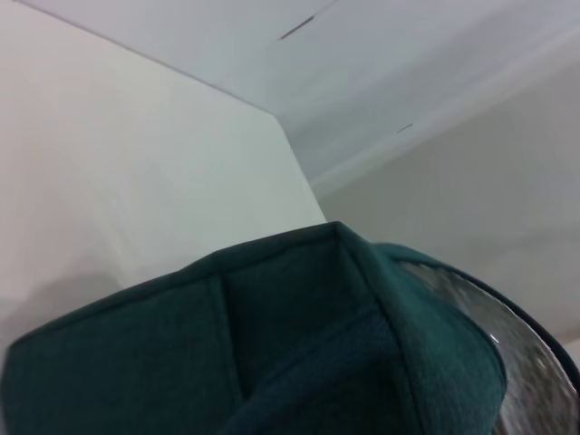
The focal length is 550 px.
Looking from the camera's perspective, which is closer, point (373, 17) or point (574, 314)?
point (373, 17)

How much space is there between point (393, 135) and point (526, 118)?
35.3 cm

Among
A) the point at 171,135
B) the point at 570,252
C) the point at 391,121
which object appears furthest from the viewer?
the point at 570,252

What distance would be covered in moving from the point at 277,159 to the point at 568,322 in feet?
3.13

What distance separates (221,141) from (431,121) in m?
0.73

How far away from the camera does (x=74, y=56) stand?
0.42m

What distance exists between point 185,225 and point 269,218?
0.602 ft

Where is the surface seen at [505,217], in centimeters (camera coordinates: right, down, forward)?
(52.8, -0.7, 133.0)

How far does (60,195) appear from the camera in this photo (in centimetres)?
33.3

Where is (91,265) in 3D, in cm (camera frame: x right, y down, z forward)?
(-11.4, 2.7, 32.8)

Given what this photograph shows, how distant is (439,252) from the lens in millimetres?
1371

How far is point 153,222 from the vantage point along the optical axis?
0.41 m

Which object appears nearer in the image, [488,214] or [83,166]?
[83,166]

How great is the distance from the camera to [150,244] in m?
0.39

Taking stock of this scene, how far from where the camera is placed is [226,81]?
25.22 inches

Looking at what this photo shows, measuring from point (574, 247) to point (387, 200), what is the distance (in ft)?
1.45

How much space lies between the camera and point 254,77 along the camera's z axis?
0.66m

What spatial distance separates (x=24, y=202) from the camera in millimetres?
305

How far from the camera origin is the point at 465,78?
100.9 centimetres

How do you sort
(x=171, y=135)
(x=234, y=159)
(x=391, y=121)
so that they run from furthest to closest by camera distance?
(x=391, y=121), (x=234, y=159), (x=171, y=135)

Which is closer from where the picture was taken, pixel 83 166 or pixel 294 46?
pixel 83 166

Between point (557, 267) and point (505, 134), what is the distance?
1.113ft

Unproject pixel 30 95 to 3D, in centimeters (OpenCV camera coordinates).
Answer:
(-16.0, -7.8, 35.1)
